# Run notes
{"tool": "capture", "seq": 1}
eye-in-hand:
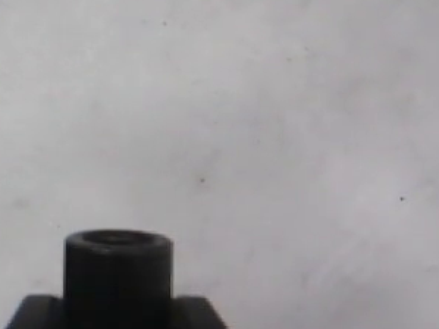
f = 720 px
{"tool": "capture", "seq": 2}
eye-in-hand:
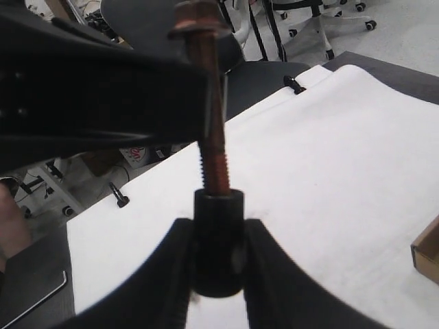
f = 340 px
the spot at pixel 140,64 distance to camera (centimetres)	9.9
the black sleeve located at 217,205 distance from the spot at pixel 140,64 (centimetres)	4.9
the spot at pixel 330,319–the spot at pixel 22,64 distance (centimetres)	10.7
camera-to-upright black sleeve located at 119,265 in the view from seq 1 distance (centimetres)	10.8
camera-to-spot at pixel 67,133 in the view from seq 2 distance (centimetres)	10.8
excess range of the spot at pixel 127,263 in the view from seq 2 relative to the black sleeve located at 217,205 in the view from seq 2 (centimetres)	39.6
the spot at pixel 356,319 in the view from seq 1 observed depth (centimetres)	31.4
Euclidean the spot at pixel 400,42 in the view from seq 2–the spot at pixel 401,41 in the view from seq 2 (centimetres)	1.1
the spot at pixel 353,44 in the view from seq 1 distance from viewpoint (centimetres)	30.4
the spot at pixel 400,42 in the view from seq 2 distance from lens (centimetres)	202.4
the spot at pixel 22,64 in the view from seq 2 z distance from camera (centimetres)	10.3
